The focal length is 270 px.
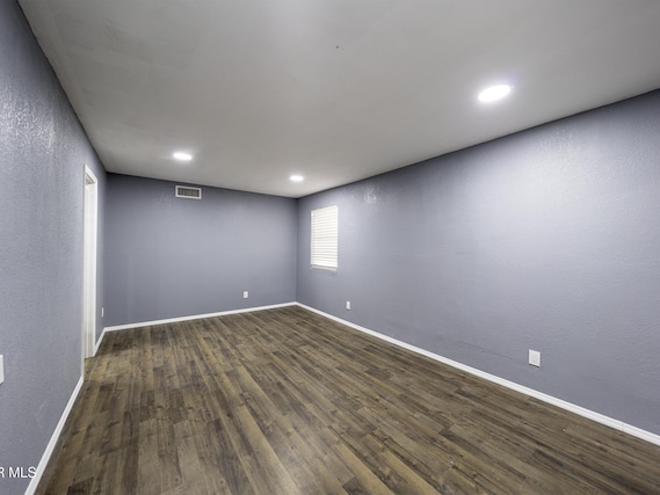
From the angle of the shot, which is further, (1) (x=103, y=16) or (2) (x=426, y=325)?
(2) (x=426, y=325)

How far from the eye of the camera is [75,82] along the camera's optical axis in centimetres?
179

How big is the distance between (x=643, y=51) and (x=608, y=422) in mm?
2487

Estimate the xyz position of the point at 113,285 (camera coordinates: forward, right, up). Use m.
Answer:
(4.06, -3.30, -0.58)

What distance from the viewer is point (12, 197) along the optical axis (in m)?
1.19

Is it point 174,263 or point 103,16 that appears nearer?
point 103,16

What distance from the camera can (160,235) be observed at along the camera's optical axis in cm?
442

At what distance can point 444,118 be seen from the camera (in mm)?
2285

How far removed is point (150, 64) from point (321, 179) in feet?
9.25

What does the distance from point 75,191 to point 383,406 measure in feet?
10.3

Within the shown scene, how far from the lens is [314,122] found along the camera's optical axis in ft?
7.67

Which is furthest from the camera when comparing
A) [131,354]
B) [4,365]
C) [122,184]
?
[122,184]

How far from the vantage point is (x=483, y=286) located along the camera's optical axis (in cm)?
278

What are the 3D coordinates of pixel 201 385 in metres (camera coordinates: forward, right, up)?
(2.54, -1.22, -1.31)

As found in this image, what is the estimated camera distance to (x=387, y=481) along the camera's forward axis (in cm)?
154

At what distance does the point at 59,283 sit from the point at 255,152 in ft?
6.82

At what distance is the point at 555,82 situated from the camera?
179cm

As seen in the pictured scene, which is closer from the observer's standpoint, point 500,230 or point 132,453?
point 132,453

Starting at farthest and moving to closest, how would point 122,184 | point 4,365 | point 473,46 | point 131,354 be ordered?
point 122,184, point 131,354, point 473,46, point 4,365

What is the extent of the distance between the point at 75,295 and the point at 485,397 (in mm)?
3690

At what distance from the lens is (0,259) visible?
3.63 feet

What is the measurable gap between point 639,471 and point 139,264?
5.65 meters

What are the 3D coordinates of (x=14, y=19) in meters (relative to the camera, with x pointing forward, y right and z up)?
(1.18, -1.39, 1.01)
